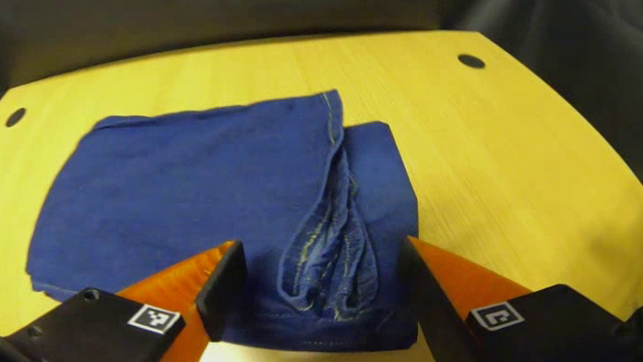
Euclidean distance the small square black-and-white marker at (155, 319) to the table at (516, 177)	33.0 centimeters
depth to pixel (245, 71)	37.9 centimeters
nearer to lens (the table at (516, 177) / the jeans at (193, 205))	the jeans
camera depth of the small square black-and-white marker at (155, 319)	7.4 centimeters
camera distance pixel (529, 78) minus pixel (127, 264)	21.5 centimeters
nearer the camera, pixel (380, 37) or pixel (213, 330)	pixel (213, 330)
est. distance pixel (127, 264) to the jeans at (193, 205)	7.9 centimeters
